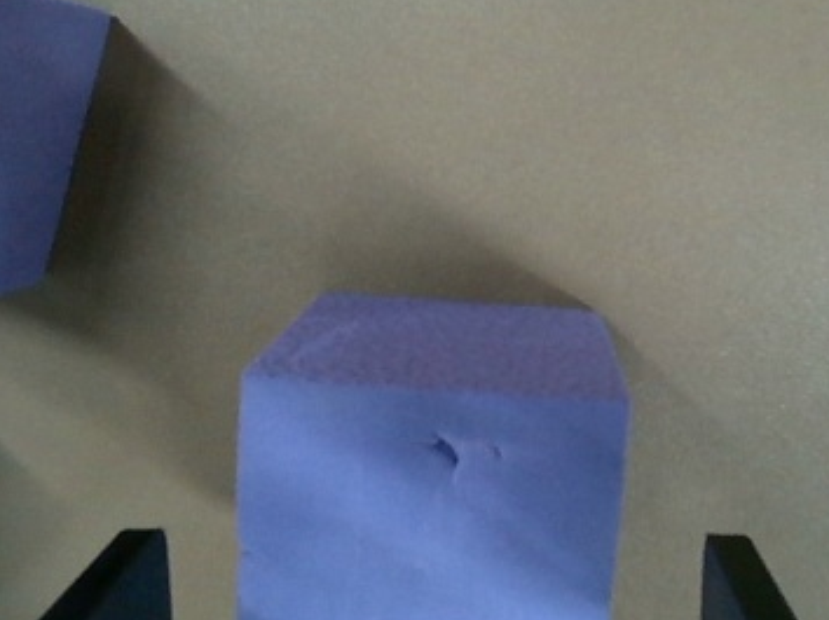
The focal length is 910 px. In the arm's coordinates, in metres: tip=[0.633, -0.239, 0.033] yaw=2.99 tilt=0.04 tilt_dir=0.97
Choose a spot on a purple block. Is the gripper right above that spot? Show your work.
Purple block: pixel (432, 525)
Spot straight below the gripper: (435, 584)
Gap right in the picture ≈ 0.002 m
Gap up in the picture ≈ 0.022 m
Picture right, in the arm's axes = (cos(yaw), sin(yaw)) = (cos(2.99), sin(2.99)) = (-0.989, 0.151)
Picture up, in the arm's axes = (-sin(yaw), cos(yaw)) = (-0.151, -0.989)
Move = gap right * picture right + gap up * picture up = 0.002 * (-0.989, 0.151) + 0.022 * (-0.151, -0.989) = (-0.005, -0.021) m
Goal = tip + move = (0.633, -0.239) + (-0.005, -0.021) = (0.628, -0.260) m
Length of the move = sqrt((-0.005)^2 + (-0.021)^2) = 0.022 m
Lined up (within 0.02 m)? 0.022 >= 0.02, so no
